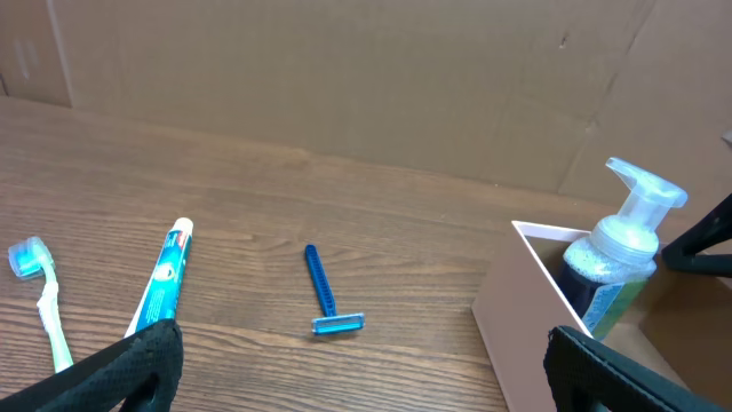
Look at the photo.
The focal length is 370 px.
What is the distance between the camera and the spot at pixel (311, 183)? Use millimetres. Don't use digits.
Five hundred eighteen millimetres
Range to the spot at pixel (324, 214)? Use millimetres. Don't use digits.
Four hundred fifty-seven millimetres
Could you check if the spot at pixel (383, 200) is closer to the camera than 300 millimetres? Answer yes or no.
No
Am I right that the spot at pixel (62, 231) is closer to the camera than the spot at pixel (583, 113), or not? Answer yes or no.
Yes
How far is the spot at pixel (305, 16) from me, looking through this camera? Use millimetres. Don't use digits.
Five hundred ten millimetres
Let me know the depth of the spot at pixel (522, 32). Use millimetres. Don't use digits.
Five hundred twenty-one millimetres
